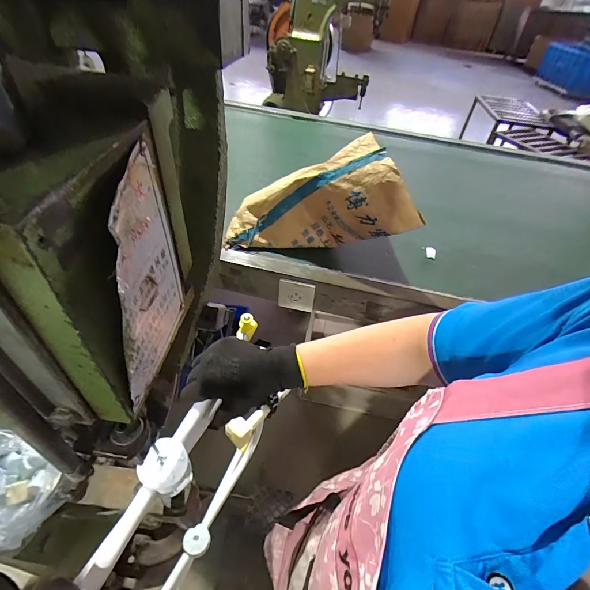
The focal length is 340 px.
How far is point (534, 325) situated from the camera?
26.1cm

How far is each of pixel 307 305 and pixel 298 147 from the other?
0.702 metres

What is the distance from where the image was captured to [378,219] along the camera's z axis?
787mm

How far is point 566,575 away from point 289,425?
1235 mm

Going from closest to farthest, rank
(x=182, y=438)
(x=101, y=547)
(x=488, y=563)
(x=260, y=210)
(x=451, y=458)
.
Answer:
(x=488, y=563), (x=451, y=458), (x=101, y=547), (x=182, y=438), (x=260, y=210)

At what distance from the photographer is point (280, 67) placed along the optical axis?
6.721 feet

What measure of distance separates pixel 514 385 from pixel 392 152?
1.480 meters

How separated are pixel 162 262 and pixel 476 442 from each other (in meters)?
0.197

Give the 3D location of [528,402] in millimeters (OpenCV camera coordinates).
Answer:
(131, 60, 192)

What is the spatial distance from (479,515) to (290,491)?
3.954 feet

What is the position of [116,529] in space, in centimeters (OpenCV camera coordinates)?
(-16.0, 21.0, 30.6)

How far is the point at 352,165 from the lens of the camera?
0.773 metres

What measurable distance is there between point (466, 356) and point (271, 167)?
3.544 ft

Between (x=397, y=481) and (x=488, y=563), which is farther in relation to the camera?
(x=397, y=481)

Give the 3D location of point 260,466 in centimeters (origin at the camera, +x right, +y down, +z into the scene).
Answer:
(-12.5, 61.6, 122.5)

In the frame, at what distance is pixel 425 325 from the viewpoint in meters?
0.382

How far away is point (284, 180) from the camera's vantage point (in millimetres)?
847

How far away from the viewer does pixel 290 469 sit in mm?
1249

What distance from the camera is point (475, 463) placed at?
0.181m

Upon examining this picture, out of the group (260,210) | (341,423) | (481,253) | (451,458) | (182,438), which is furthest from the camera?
(341,423)

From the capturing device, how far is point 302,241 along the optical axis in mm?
882

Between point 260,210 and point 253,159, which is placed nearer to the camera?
point 260,210

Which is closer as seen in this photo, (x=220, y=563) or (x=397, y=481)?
(x=397, y=481)
